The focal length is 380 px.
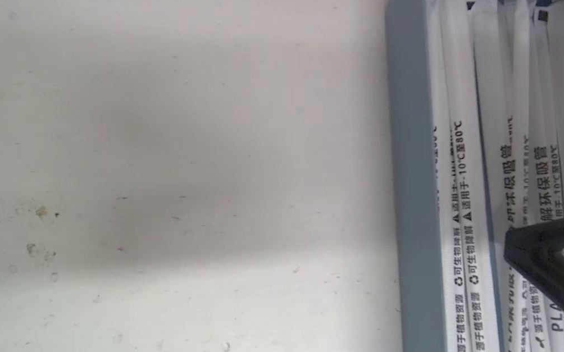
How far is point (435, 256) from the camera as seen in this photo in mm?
160

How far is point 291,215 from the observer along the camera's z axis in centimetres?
18.2

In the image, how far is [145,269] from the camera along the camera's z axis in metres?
0.16

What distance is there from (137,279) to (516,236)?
17.5 centimetres

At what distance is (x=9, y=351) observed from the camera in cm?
14.9

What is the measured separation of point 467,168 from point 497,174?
0.062 feet

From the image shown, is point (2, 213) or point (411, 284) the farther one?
point (411, 284)

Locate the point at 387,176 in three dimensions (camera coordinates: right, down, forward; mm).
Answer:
(53, 1, 196)

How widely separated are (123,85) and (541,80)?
219 millimetres

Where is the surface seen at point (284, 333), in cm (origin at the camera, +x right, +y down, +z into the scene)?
(0.1, 7.0, 17.8)

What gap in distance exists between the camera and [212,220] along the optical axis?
0.567ft

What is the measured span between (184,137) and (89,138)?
0.04 metres

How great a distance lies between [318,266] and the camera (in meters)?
0.18

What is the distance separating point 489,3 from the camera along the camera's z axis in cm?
20.9

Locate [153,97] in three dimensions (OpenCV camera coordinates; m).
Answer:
(-0.059, -0.033, 0.170)

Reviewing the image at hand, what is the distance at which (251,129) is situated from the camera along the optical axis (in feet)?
0.59

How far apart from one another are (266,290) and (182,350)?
4.5cm

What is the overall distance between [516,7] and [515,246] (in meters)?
0.12

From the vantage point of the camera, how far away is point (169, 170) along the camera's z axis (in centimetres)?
17.0

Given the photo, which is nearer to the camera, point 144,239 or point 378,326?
point 144,239
